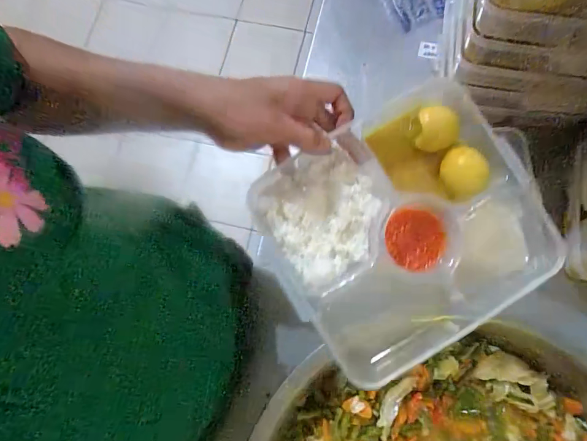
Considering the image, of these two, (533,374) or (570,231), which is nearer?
(533,374)

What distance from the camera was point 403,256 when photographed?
0.366 meters

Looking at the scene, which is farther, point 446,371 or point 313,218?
point 446,371

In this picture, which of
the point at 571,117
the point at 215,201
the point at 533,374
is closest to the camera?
the point at 533,374

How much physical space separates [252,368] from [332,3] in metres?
0.700

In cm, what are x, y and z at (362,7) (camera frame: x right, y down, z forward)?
(13.2, -40.5, 71.6)

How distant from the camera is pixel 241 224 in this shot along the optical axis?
69.5 cm

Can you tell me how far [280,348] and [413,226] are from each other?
277mm

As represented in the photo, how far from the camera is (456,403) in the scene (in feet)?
1.466

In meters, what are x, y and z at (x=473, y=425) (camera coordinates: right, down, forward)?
(0.218, 0.247, 0.441)

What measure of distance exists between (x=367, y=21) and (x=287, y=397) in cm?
66.6

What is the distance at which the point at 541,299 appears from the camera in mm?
552

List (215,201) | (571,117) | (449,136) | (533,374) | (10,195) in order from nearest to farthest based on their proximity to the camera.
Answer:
(10,195) → (449,136) → (533,374) → (571,117) → (215,201)

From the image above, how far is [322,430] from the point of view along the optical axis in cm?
42.4

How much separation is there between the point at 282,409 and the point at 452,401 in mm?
213

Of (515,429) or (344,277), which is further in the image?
(515,429)

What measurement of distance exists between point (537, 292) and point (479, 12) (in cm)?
40.6

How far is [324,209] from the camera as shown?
1.186 ft

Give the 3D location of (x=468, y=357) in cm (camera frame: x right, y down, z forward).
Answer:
(21.1, 16.4, 44.0)

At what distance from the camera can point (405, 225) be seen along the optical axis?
1.196ft

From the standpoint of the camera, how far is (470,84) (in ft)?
1.707

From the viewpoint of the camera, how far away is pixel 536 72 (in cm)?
46.1

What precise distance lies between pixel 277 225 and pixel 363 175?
96 millimetres
